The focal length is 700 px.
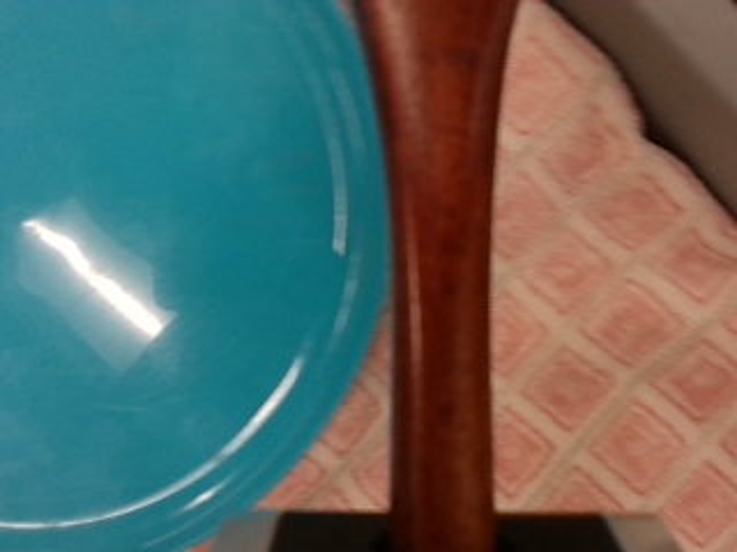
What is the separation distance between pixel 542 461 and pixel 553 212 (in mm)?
62

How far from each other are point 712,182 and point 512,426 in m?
0.078

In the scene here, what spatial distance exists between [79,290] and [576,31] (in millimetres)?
134

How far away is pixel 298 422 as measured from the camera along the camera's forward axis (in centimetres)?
17.3

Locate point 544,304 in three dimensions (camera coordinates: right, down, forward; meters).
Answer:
(0.041, 0.008, 0.177)

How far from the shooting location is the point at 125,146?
0.169 m

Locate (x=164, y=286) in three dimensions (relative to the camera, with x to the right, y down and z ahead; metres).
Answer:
(-0.052, 0.003, 0.172)

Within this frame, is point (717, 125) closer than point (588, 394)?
Yes

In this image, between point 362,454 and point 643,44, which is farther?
point 362,454

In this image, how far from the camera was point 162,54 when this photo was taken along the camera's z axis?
0.167 metres

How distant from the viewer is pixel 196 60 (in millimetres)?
167

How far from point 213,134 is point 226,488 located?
0.087m

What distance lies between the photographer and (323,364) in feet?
0.565

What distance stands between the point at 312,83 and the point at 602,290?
0.087 metres

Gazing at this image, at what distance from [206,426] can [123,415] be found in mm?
20

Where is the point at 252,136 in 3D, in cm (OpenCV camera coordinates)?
(-3.1, -3.3, 16.9)

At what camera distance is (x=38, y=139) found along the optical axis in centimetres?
16.9

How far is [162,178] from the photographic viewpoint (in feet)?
0.556

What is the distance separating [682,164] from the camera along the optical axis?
173mm

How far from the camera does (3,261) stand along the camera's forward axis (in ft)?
0.561
